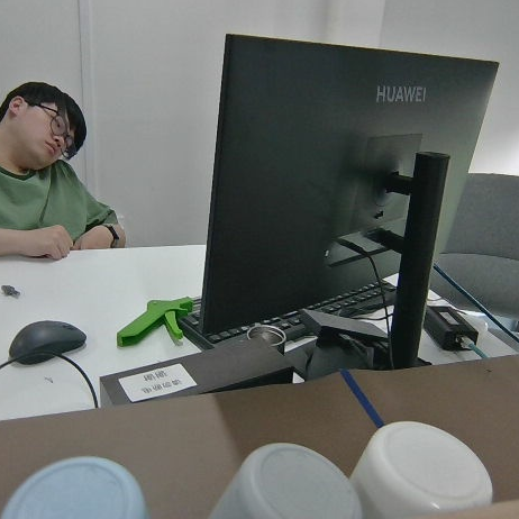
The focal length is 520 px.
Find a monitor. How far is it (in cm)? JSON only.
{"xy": [322, 119], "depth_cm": 56.4}
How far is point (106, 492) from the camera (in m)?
0.215
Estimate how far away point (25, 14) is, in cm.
199.5
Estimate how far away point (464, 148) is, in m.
0.801
